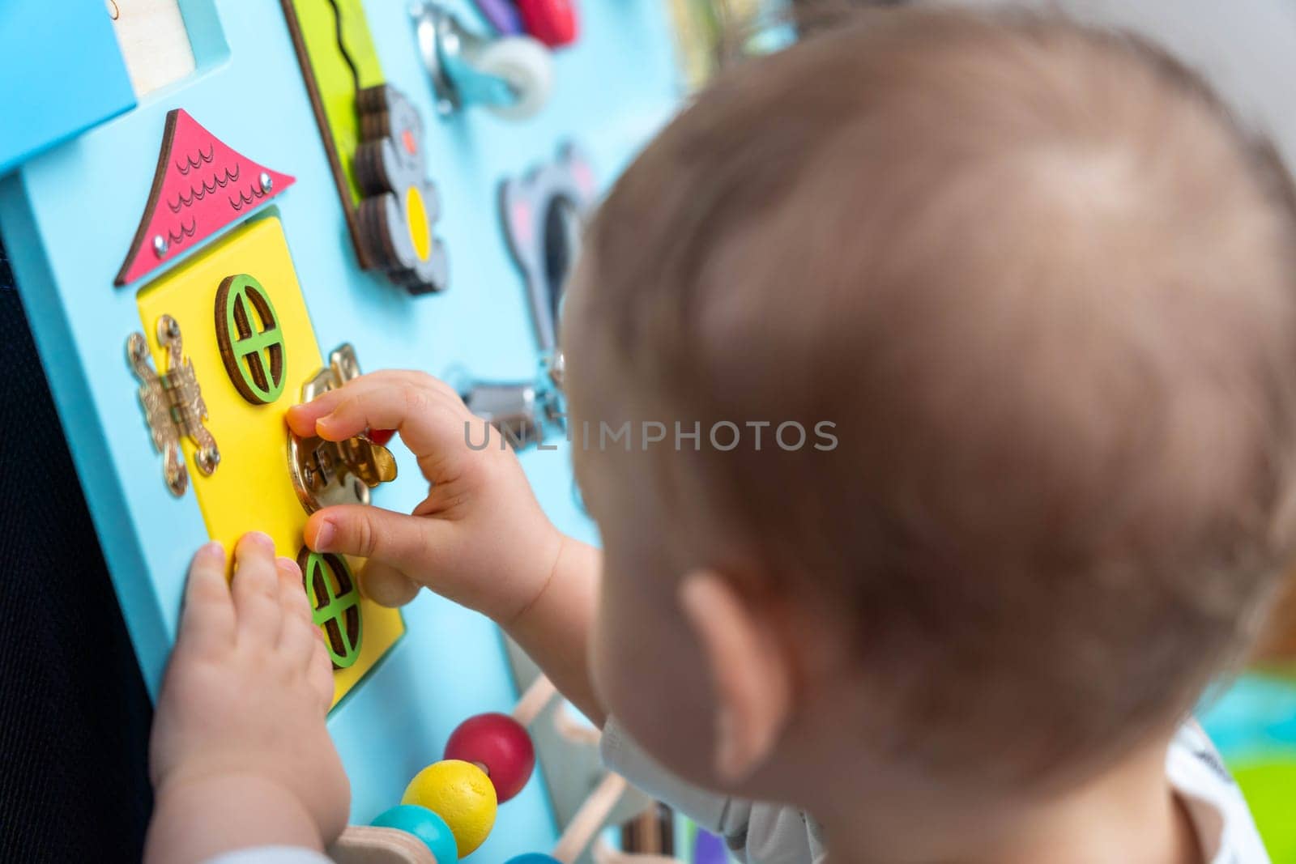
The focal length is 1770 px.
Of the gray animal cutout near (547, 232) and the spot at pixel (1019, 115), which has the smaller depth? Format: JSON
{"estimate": "spot at pixel (1019, 115)"}
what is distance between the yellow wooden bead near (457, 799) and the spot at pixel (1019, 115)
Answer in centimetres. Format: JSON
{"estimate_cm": 21.5}
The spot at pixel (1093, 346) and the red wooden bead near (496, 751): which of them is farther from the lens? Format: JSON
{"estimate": "red wooden bead near (496, 751)"}
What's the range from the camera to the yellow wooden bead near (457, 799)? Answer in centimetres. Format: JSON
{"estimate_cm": 42.5}
